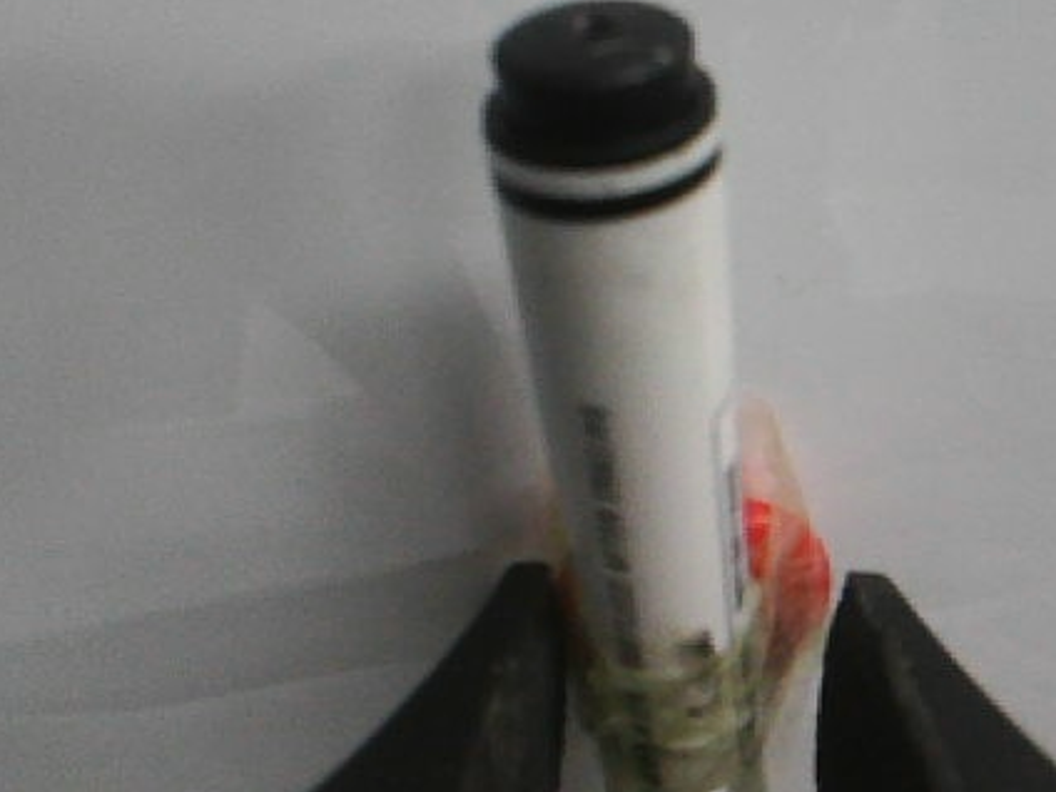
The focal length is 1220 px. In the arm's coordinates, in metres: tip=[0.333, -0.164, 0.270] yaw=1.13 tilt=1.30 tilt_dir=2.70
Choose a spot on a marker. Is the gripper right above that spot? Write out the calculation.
Marker: pixel (631, 412)
Spot straight below the gripper: (699, 658)
Offset right in the picture ≈ -0.006 m
Offset up in the picture ≈ -0.008 m, after correcting for the viewing angle (in raw pixels, the point is above the landing spot)
Picture right, in the arm's axes = (cos(yaw), sin(yaw)) = (cos(1.13), sin(1.13)) = (0.427, 0.904)
Picture up, in the arm's axes = (-sin(yaw), cos(yaw)) = (-0.904, 0.427)
Move = offset right × picture right + offset up × picture up = -0.006 × (0.427, 0.904) + (-0.008) × (-0.904, 0.427) = (0.005, -0.009) m
Goal = tip + move = (0.333, -0.164) + (0.005, -0.009) = (0.338, -0.173) m
Length of the move = √(0.005² + (-0.009)²) = 0.010 m
Lined up (within 0.02 m)? 0.010 < 0.02, so yes
